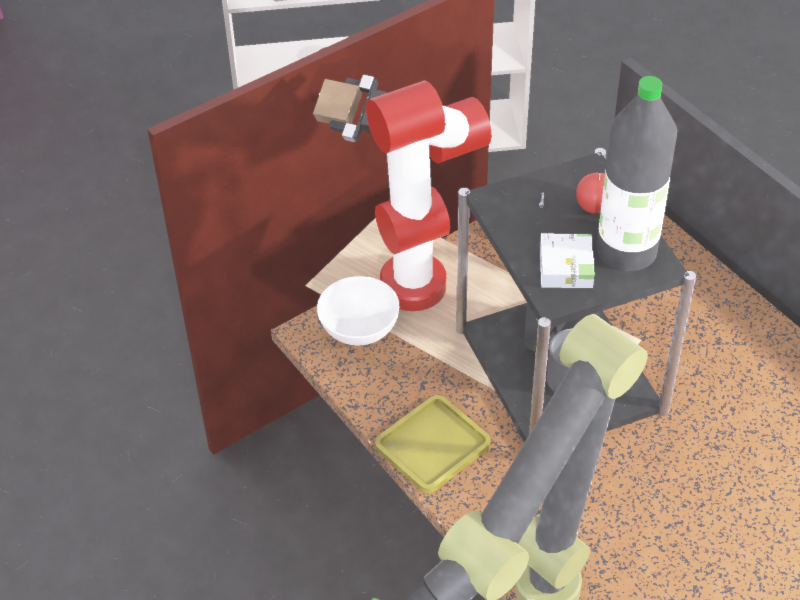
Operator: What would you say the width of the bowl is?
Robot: 13 cm
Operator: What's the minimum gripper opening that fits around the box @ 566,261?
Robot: 7 cm
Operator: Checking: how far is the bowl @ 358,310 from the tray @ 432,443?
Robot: 30 cm
